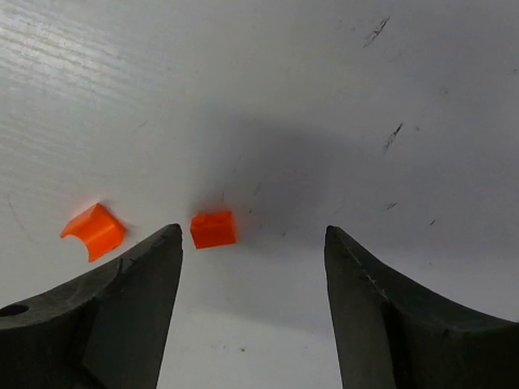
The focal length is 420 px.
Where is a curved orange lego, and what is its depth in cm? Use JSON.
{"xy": [97, 227], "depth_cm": 15.5}
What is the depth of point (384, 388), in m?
0.071
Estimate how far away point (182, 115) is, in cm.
13.9
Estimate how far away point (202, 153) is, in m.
0.146
